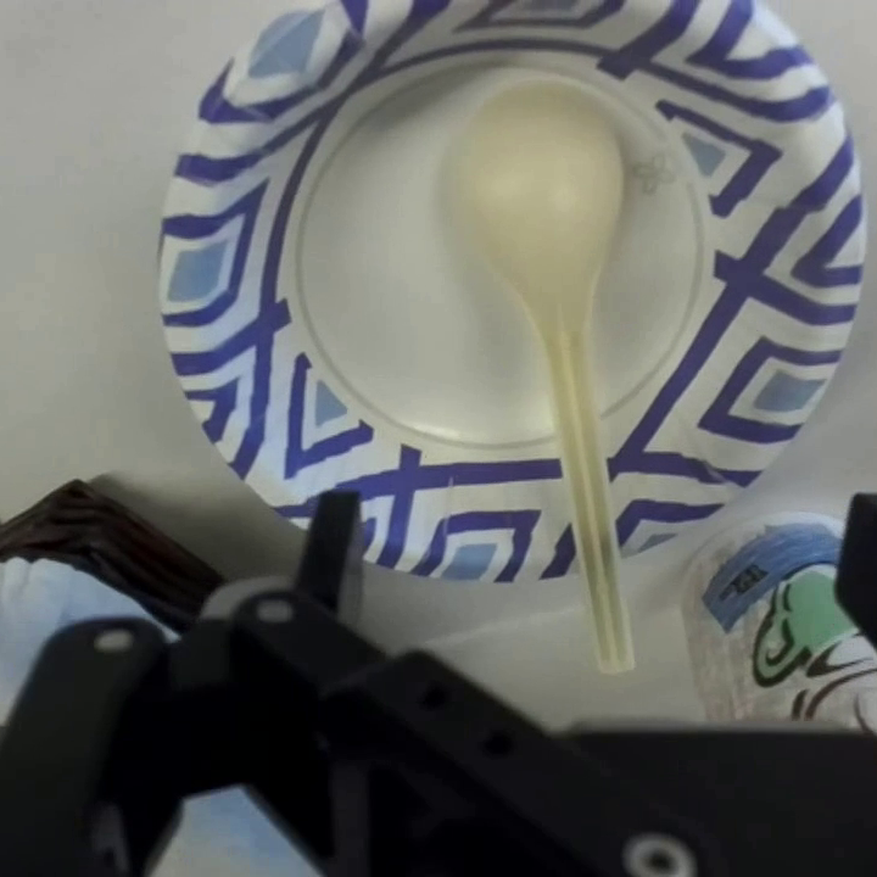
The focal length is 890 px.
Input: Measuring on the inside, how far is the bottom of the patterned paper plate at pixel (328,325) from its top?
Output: 33 mm
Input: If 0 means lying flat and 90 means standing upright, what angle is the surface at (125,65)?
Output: 0 degrees
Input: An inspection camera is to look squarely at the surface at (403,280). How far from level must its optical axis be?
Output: 88 degrees
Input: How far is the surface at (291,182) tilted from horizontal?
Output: 65 degrees
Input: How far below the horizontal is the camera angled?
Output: 56 degrees
